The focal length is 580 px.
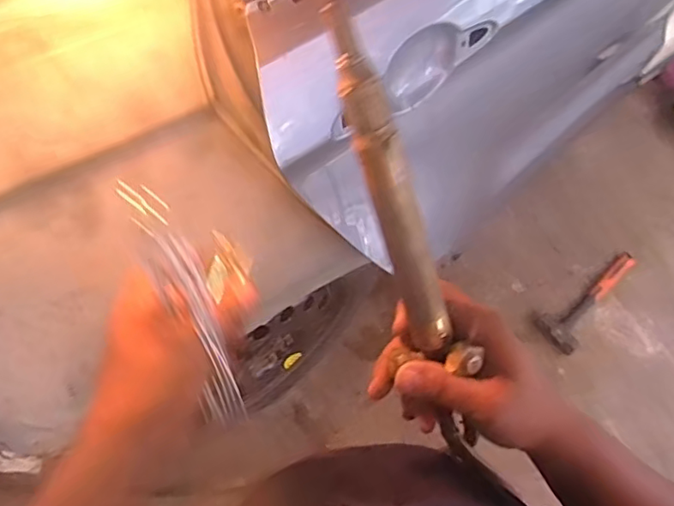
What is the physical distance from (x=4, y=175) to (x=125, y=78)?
0.15 meters

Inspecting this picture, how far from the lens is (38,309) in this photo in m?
0.68

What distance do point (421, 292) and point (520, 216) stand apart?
1.41m

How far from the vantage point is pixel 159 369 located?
342 mm

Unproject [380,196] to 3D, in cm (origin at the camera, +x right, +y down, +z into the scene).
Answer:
(2.7, -3.5, 35.9)

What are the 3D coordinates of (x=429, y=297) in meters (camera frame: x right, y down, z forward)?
(0.063, 0.030, 0.394)

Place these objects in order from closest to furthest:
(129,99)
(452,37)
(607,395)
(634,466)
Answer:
(634,466), (129,99), (452,37), (607,395)

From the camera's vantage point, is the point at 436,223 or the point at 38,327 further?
the point at 436,223

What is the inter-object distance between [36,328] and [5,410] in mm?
149

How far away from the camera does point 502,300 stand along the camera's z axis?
5.375 feet

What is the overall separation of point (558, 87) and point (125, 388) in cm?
155.4

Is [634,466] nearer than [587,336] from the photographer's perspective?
Yes

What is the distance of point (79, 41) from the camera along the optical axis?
0.56 m

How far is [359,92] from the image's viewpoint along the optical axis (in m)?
0.33

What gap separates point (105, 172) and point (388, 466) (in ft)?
1.34

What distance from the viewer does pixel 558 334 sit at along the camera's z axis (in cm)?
159.4

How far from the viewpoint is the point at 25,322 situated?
68.4 centimetres

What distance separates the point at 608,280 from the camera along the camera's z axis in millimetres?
1664

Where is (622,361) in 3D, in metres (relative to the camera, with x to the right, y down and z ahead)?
(0.777, 0.295, 1.577)

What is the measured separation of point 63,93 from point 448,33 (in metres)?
0.41

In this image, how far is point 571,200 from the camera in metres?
1.73

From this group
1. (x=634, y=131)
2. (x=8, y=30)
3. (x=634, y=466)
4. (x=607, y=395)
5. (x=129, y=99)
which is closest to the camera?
(x=634, y=466)

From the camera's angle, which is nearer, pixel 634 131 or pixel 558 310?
pixel 558 310
